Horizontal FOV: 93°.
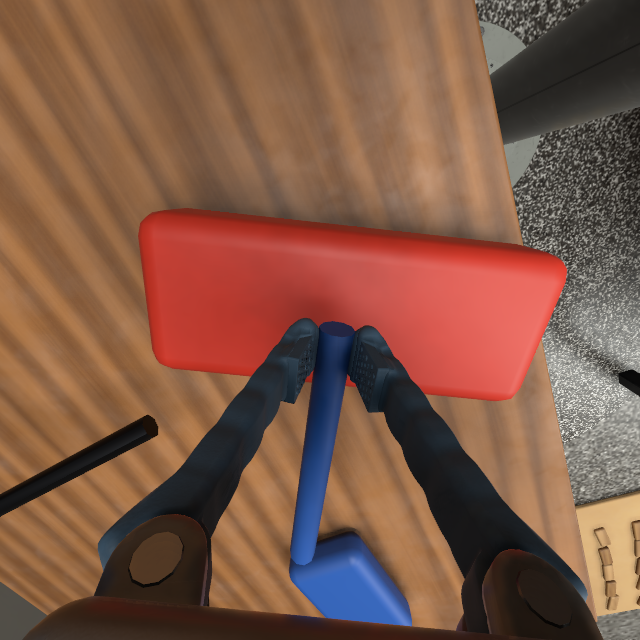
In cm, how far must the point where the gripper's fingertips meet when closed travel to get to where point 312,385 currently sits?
2.6

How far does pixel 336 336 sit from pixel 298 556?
19.0cm

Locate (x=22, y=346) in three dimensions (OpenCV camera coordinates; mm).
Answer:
(-347, 31, 353)

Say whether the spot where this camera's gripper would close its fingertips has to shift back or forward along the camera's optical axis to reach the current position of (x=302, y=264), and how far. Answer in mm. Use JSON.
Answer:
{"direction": "forward", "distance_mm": 52}

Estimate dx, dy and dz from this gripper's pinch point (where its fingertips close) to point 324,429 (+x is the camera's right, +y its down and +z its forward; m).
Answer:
(-0.005, 0.050, 0.006)

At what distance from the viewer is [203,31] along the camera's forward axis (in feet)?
0.79

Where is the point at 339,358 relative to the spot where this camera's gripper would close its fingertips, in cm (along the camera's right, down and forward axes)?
(0.3, 0.5, -1.4)

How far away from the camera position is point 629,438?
4.743ft

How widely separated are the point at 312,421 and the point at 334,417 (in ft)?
0.04

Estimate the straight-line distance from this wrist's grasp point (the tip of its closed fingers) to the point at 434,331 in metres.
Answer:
0.11

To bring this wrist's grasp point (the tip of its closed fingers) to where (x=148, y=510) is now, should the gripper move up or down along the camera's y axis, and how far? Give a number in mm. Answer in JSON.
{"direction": "down", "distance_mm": 27}

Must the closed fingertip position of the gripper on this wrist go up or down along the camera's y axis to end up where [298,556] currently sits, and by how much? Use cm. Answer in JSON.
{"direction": "down", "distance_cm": 16.5}

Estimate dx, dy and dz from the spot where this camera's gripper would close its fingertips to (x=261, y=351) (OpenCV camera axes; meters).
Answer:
(-0.057, 0.011, 0.081)

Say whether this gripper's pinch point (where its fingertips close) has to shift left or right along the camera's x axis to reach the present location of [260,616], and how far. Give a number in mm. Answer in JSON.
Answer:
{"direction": "left", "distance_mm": 17}

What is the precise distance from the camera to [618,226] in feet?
3.56

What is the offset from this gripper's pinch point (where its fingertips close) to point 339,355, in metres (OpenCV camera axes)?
(0.003, 0.003, -0.015)

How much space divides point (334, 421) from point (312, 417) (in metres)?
0.01

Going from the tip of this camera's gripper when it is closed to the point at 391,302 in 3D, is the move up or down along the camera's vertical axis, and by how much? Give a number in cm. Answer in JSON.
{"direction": "up", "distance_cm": 3.0}

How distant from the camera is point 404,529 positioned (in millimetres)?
459

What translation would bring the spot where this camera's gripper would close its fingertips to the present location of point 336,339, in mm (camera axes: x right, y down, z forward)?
(1, -6, -18)
